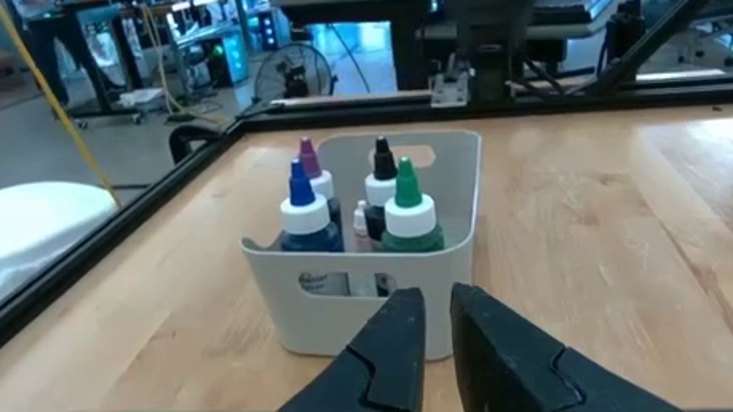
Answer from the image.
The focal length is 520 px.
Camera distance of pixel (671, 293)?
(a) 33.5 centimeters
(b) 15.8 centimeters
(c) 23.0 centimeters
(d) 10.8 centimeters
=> a
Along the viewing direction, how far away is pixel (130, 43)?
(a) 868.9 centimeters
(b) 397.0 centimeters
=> b
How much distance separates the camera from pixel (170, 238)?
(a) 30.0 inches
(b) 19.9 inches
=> b
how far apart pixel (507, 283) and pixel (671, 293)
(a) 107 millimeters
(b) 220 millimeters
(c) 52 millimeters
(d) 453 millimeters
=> a
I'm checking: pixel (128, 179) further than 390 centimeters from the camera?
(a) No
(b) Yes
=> a
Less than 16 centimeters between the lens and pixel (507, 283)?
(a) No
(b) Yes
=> a
